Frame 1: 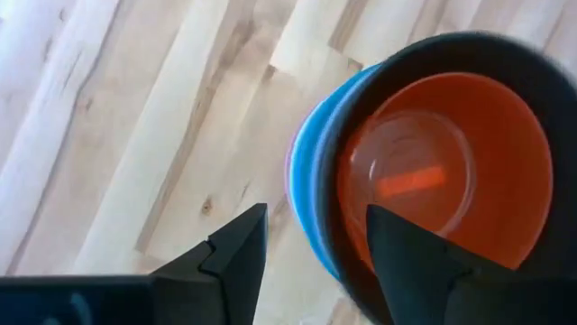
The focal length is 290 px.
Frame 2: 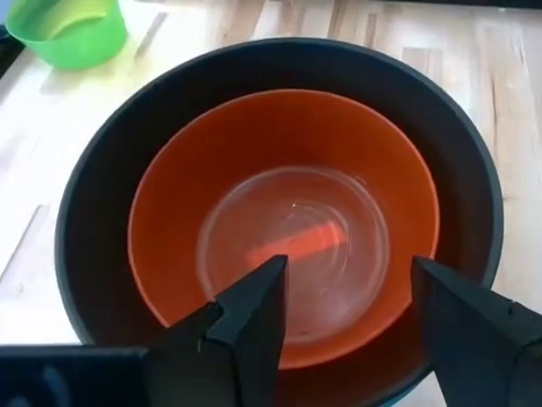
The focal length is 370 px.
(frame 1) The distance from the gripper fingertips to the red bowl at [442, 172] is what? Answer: 12.1cm
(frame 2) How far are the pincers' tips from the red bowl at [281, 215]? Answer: 7.4cm
